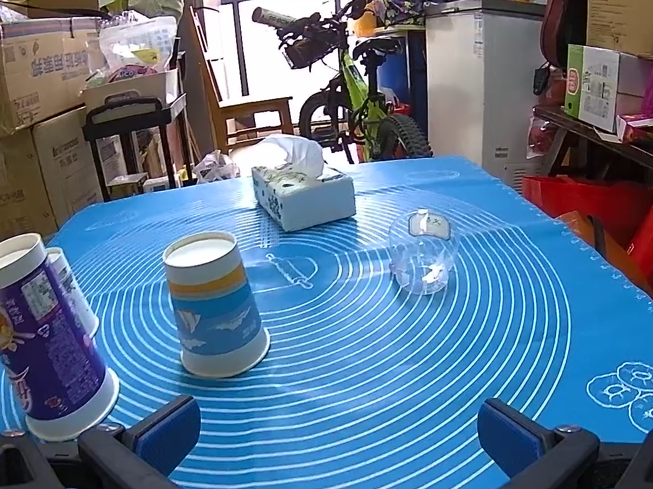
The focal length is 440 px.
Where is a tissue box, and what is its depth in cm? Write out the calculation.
Pixel: (297, 199)
Endpoints: (303, 173), (303, 228)
Apparent size = 228 − 173 = 55 px
Actual size ≈ 6.3 cm
Depth = focal length × actual size ÷ apparent size = 440 × 6.3 ÷ 55 = 50.4 cm
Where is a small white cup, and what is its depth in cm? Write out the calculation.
Pixel: (224, 338)
Endpoints: (204, 233), (230, 376)
Apparent size = √((230 − 204)² + (376 − 233)²) = 145 px
Actual size ≈ 10.2 cm
Depth = focal length × actual size ÷ apparent size = 440 × 10.2 ÷ 145 = 31.0 cm
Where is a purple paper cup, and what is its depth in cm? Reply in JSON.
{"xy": [54, 367], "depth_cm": 22.9}
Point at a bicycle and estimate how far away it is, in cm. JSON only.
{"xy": [300, 43], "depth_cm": 141.3}
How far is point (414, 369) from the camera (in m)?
0.29
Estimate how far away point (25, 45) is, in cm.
60.3
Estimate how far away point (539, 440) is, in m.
0.10
